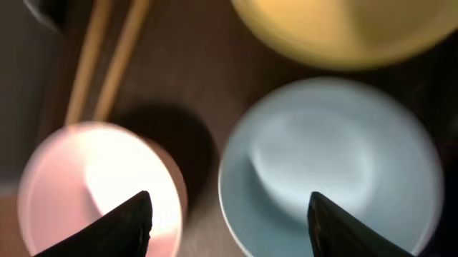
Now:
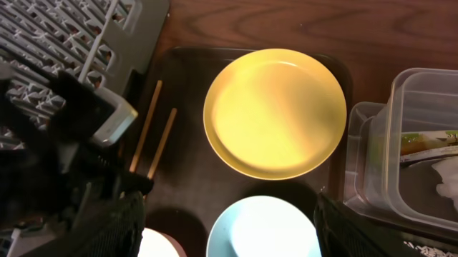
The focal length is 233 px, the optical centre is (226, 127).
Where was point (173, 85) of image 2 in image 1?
out of view
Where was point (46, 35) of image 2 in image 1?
out of view
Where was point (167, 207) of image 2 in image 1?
[151, 102]
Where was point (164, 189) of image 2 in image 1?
[146, 74]
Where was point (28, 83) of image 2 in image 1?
out of view
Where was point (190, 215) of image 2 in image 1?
[189, 116]
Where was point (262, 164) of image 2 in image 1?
[318, 40]
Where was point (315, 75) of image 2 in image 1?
out of view
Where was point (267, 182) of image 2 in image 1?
[321, 71]
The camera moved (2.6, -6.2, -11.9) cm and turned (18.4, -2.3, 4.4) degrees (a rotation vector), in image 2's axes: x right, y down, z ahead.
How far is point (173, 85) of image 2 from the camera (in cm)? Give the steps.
Same point in image 1: out of view, so can't triangulate
Depth by eye ~ 37.1 cm
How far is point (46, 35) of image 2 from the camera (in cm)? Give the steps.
Same point in image 1: out of view, so can't triangulate
Depth by eye ~ 42.4 cm
